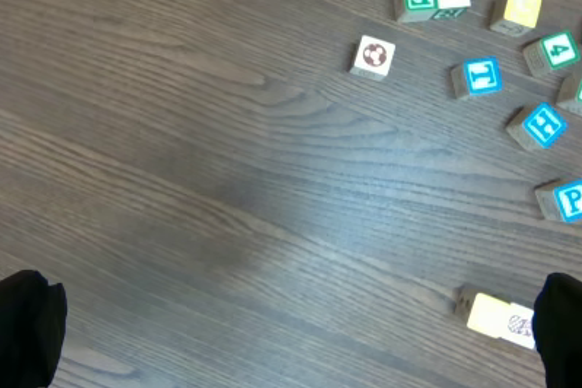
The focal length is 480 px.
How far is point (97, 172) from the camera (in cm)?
42.9
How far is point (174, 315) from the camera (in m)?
0.418
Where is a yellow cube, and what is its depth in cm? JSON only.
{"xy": [515, 19], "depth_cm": 42.9}
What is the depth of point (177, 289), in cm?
42.1
